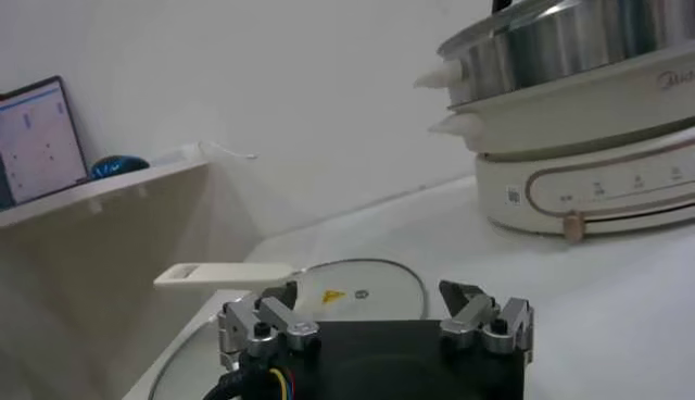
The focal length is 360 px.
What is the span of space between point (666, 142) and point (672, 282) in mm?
115

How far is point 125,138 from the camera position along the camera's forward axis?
77.0 cm

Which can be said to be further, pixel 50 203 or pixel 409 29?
pixel 409 29

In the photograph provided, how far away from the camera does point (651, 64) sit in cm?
27.7

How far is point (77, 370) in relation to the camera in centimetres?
89.8

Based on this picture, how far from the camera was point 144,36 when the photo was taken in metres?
0.72

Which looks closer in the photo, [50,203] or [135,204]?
[50,203]

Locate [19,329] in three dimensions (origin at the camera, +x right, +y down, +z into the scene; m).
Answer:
(-0.827, 0.314, 0.881)

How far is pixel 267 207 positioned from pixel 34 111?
554mm

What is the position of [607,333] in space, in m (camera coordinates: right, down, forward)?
(0.171, 0.086, 0.235)

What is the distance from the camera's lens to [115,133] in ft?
2.53

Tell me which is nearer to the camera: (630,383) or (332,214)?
(630,383)

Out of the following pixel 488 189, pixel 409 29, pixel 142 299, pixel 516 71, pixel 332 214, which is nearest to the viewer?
pixel 516 71

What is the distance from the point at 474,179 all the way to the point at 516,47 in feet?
1.31

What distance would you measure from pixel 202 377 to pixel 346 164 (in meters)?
0.51

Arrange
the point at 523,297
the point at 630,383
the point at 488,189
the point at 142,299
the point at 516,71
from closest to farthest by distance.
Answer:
the point at 630,383
the point at 523,297
the point at 516,71
the point at 488,189
the point at 142,299

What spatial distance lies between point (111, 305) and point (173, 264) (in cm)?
19.9

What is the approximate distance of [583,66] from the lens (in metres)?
0.29

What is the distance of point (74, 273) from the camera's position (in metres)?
0.84

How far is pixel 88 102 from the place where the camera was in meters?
0.76

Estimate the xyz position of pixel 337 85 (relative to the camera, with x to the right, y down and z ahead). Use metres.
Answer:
(-0.028, -0.238, 0.720)

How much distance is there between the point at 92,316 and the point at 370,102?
835 millimetres

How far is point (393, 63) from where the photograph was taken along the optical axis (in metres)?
0.70
